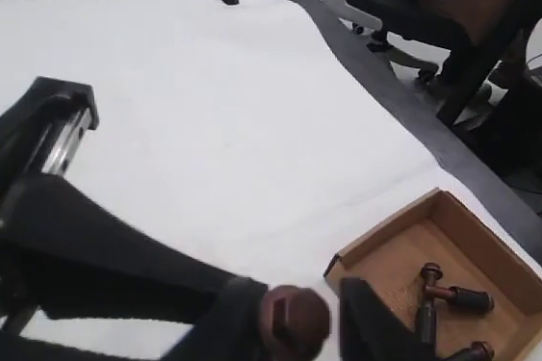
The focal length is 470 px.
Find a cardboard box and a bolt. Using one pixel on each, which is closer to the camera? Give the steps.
Cardboard box: pixel (506, 255), depth ≈ 45.4 cm
Bolt: pixel (294, 323), depth ≈ 11.0 cm
Comparison: 11.0 < 45.4
Closer: bolt
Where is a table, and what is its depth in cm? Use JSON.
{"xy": [231, 116], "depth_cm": 52.1}
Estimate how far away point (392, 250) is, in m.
0.463
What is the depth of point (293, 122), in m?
0.542
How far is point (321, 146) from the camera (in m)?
0.529
